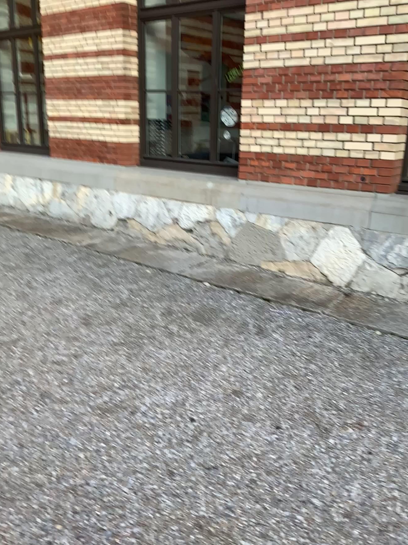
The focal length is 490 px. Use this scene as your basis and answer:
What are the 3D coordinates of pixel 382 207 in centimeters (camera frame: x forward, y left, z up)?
(415, -151, 55)

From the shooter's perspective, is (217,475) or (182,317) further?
(182,317)

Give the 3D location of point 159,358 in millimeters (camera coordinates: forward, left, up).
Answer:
(3207, 289, -558)

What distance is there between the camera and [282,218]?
477 centimetres

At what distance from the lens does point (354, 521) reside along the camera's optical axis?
200 centimetres

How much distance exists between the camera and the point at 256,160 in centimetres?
491

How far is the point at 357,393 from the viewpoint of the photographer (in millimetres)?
2876

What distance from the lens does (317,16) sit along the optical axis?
4.21 m

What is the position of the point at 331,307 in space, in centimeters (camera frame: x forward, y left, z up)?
(404, -104, -29)

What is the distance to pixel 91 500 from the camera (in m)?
2.06

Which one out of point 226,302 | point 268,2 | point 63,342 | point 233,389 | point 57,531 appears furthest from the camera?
point 268,2

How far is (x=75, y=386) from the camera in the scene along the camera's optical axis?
286cm

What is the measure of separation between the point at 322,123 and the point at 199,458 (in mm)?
3235

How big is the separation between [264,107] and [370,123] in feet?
3.53

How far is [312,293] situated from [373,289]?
544mm

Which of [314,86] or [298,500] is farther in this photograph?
[314,86]

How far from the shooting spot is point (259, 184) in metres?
4.92

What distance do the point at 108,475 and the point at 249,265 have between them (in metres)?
3.04

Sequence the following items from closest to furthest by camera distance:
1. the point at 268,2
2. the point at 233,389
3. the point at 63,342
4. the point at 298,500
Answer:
the point at 298,500 → the point at 233,389 → the point at 63,342 → the point at 268,2

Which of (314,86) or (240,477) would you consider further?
(314,86)

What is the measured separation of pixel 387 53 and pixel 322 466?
3.25 m

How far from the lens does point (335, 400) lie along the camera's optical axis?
2798mm

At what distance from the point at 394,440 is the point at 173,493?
115cm
